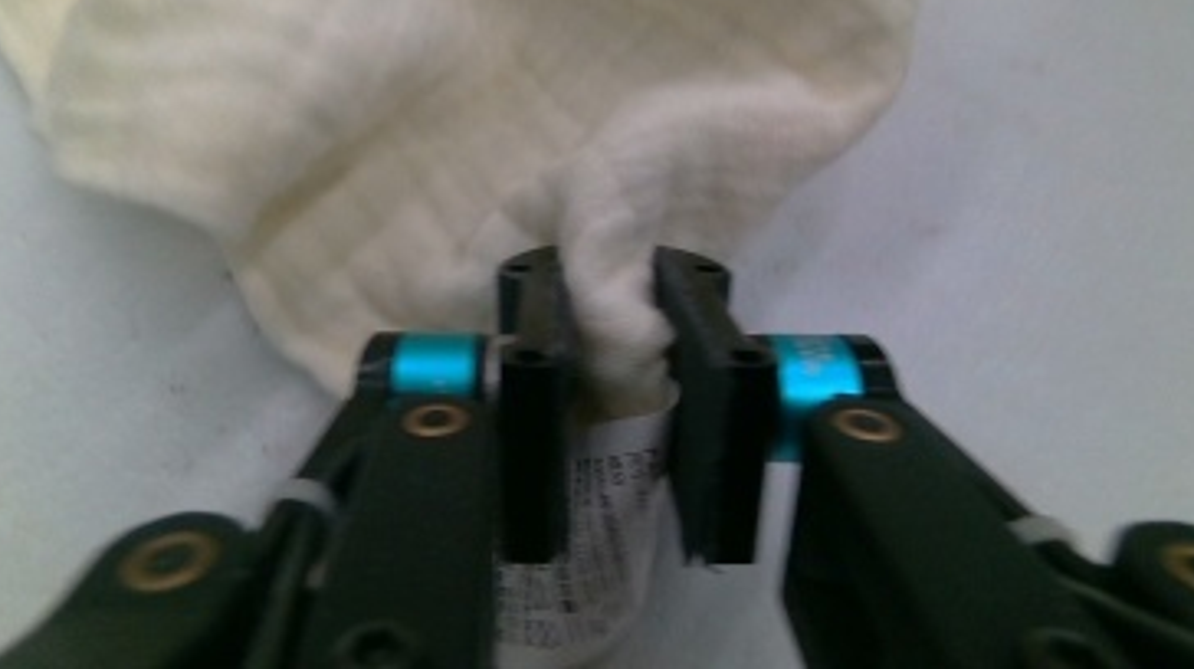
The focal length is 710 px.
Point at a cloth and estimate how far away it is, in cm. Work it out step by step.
Pixel: (424, 77)
Edge pixels: (54, 149), (841, 149)
Span in pixels = 841 - 54 = 787 px
True span ≈ 10.5 cm
Distance = focal length * true span / span in pixels = 710 * 10.5 / 787 = 9.5 cm
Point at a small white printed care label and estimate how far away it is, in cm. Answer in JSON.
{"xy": [569, 601], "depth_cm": 8.3}
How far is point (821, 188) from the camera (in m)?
0.13
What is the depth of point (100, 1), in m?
0.09
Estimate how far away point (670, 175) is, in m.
0.09
